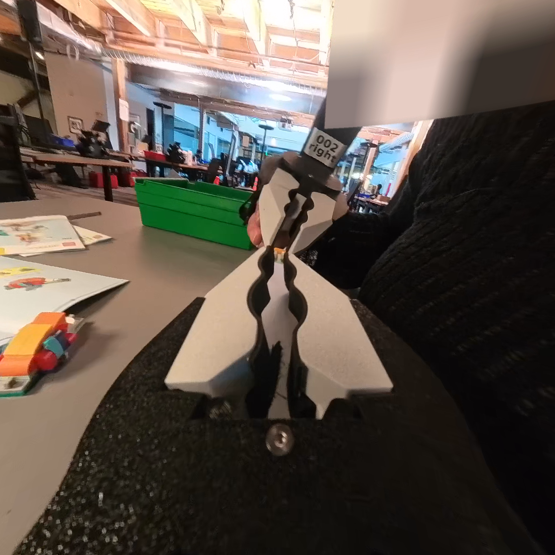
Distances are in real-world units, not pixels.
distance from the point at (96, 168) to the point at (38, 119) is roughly 1.02 meters
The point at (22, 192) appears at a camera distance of 1.63 meters.
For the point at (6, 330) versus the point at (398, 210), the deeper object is the point at (398, 210).
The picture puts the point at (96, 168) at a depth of 4.85 meters.
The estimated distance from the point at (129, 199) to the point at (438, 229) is 5.16 meters.
